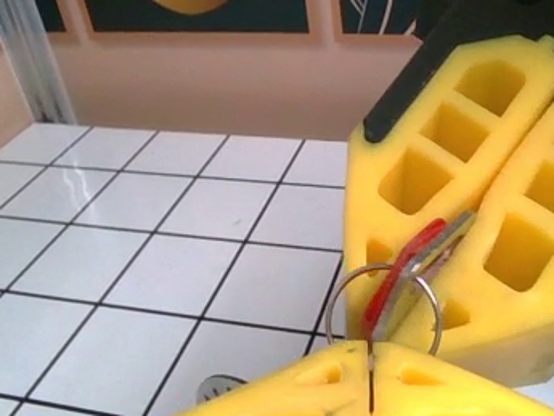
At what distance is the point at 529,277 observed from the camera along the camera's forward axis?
10.6cm

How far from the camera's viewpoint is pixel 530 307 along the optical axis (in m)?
0.097

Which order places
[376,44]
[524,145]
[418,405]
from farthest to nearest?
1. [376,44]
2. [524,145]
3. [418,405]

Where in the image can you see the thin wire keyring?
[347, 294]

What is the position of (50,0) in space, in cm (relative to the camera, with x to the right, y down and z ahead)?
(-30.1, -27.8, 86.6)

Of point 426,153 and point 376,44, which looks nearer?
point 426,153

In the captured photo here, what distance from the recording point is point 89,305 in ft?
1.943

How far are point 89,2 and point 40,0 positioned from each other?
0.245ft

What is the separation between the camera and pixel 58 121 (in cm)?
96.9

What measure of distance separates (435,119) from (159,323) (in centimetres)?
47.5

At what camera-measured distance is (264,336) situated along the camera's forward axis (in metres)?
0.528

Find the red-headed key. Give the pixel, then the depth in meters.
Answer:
(403, 273), 0.099 meters

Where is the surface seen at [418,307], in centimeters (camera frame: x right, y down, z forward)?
(2.3, 1.6, 10.2)

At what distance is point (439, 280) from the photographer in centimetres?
10.2

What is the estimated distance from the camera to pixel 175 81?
2.846 ft

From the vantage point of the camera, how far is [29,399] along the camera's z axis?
51.8cm

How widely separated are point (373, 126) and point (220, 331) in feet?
1.458

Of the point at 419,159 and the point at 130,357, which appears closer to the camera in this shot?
the point at 419,159

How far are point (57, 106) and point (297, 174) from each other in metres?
0.434
